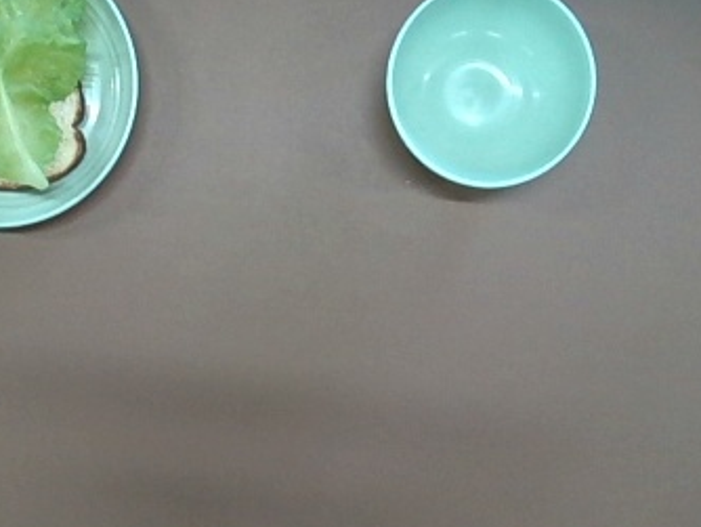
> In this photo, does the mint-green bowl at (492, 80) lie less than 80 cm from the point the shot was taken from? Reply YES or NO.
YES
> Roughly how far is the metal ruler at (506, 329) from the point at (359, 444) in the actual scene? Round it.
Not in this picture
